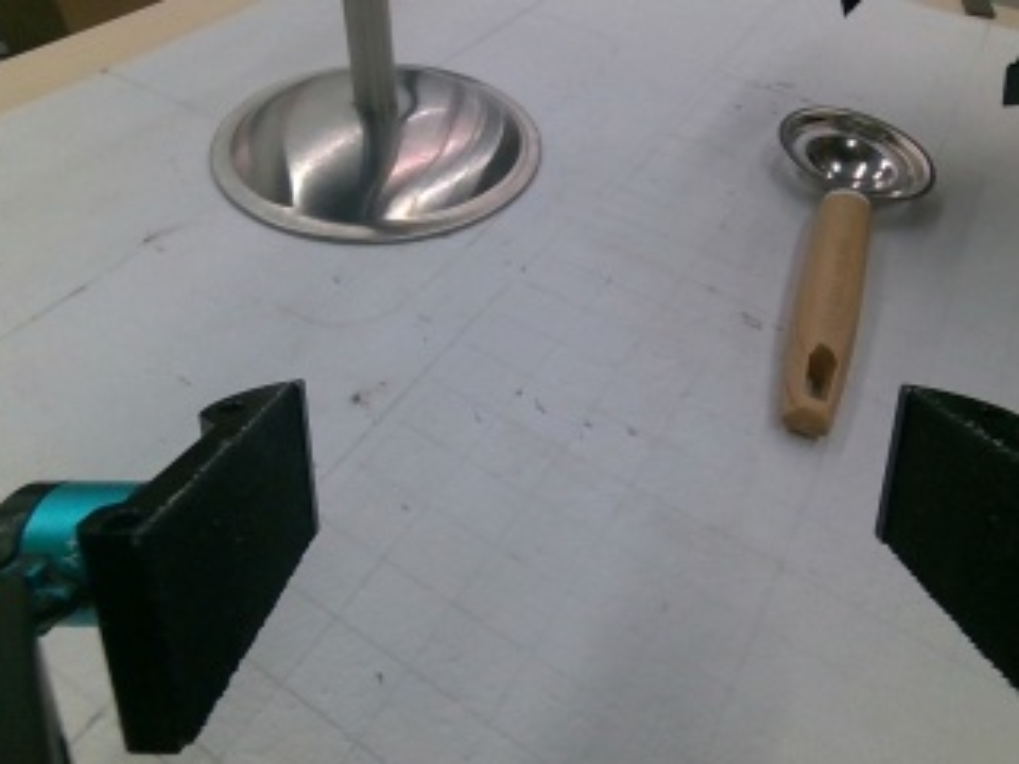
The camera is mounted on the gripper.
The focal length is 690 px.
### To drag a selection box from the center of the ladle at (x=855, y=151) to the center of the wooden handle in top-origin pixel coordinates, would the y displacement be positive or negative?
Positive.

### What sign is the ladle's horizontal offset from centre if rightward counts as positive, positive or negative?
Positive.

